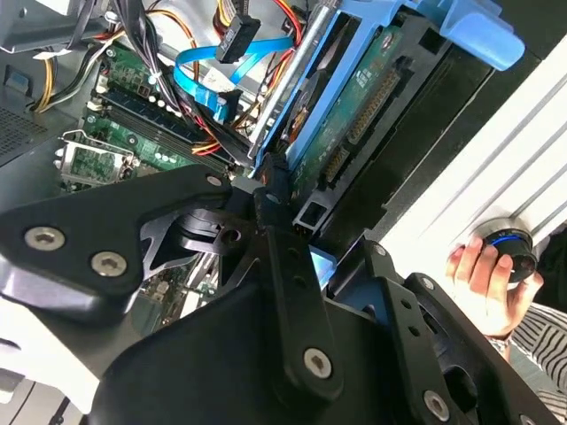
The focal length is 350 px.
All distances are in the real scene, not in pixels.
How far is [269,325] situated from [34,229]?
4.8 cm

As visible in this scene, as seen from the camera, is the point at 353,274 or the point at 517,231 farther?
the point at 517,231

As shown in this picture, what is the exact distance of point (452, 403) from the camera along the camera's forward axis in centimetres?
6.8

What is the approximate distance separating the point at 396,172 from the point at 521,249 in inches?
14.56

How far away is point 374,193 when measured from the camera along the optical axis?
0.389 feet

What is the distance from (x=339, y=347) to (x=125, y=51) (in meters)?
0.342

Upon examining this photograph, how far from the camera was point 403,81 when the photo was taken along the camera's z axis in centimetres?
10.2

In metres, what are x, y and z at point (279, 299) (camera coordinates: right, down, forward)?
(0.000, 0.018, 0.073)

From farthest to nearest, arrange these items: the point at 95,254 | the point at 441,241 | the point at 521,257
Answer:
the point at 441,241
the point at 521,257
the point at 95,254

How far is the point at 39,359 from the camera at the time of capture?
0.211 ft

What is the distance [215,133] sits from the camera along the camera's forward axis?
11.29 inches

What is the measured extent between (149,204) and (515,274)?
1.447 feet

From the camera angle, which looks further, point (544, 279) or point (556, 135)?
point (544, 279)

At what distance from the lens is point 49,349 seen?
0.202ft

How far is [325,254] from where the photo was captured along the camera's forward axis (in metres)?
0.127

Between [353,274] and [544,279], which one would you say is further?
[544,279]

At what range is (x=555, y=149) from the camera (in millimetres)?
375

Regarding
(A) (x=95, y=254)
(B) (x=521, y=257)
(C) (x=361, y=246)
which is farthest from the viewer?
(B) (x=521, y=257)

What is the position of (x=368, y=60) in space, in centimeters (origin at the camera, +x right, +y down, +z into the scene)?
(2.8, -4.9, 11.4)

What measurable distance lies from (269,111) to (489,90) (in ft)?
0.392

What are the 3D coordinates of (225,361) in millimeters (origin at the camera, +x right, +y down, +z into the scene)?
(-10, 27, 63)

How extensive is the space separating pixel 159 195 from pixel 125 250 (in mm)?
24

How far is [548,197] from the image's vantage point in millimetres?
405
